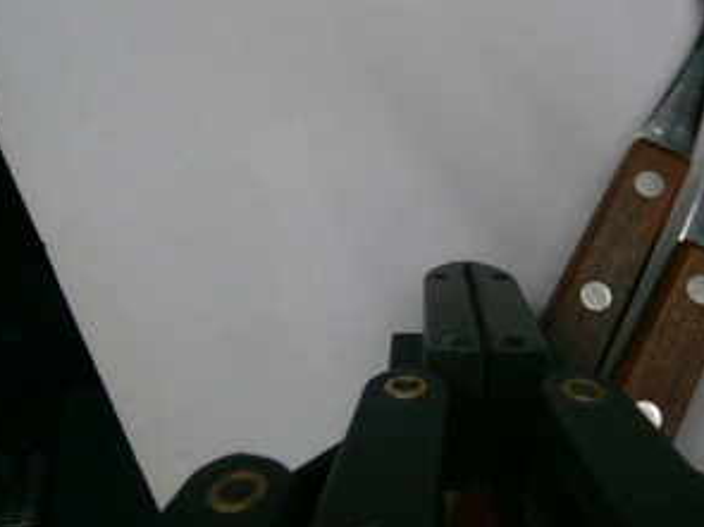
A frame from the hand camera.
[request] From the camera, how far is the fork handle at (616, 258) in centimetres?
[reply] 9.8
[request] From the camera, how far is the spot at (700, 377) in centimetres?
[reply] 9.0
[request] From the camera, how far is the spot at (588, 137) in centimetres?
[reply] 11.4
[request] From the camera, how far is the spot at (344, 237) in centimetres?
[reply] 12.0
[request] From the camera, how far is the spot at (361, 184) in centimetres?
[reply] 12.2
